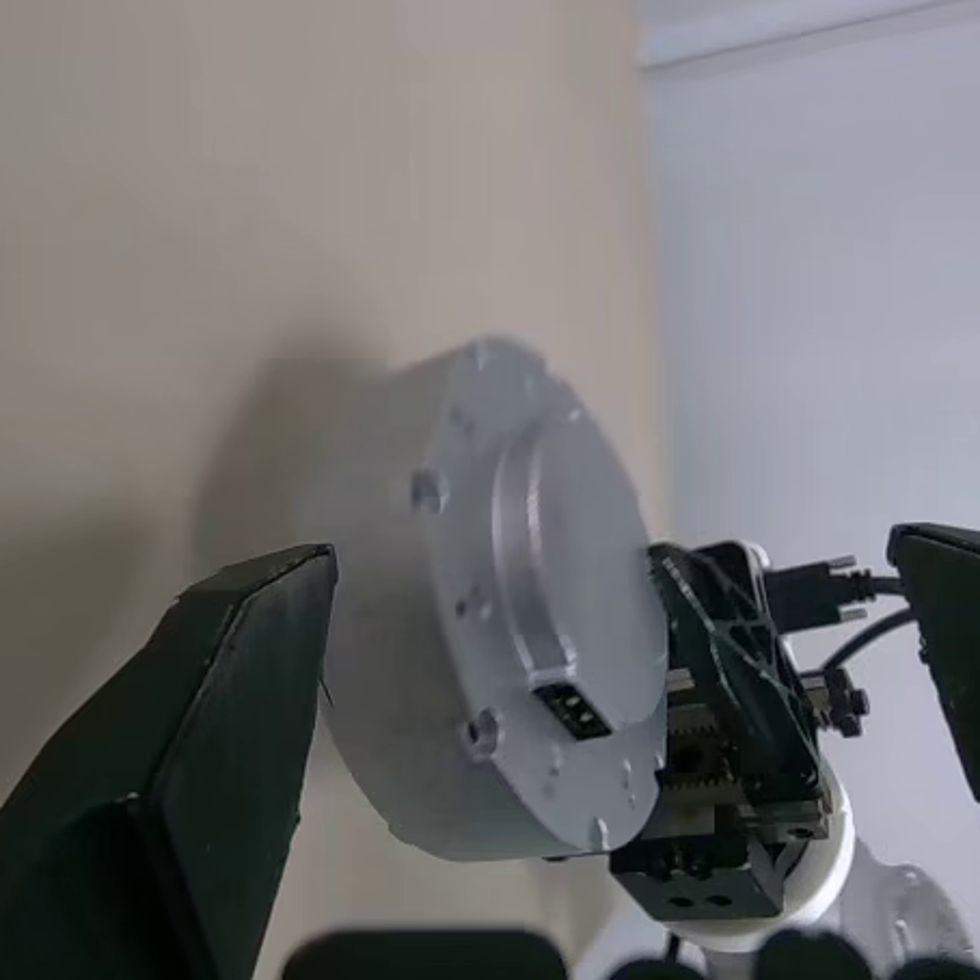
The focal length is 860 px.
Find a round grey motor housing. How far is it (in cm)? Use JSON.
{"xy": [497, 661], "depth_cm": 12.1}
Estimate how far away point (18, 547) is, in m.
0.108
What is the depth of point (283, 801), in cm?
8.4
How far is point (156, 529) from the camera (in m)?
0.127
